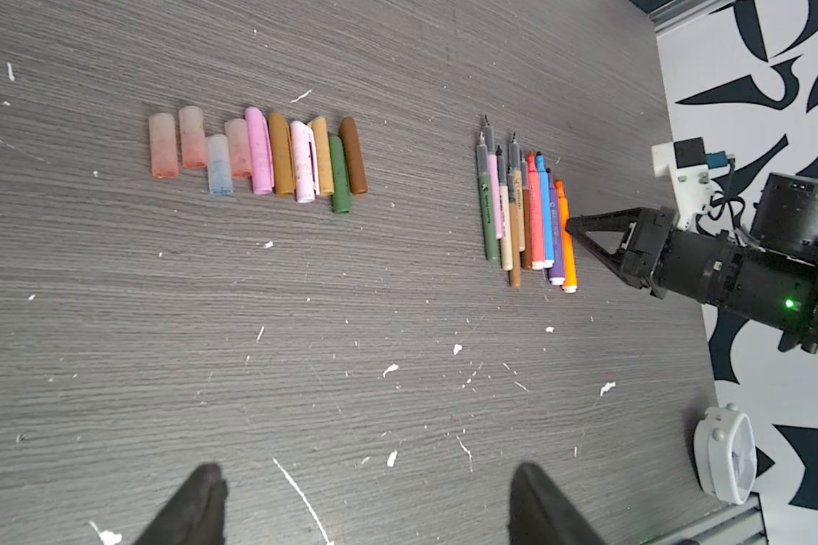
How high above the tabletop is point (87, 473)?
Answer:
Around 0 mm.
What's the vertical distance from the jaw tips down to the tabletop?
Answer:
Around 233 mm.
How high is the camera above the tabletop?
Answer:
Around 319 mm.
